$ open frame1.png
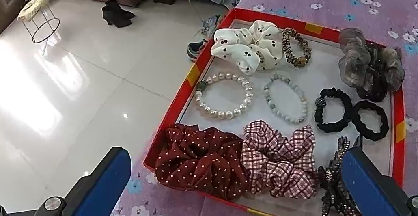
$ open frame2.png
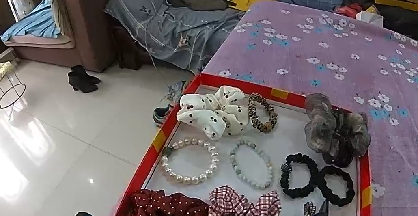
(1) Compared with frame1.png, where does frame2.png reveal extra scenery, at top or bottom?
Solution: top
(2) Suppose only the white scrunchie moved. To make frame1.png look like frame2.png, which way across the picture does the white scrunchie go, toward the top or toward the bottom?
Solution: toward the bottom
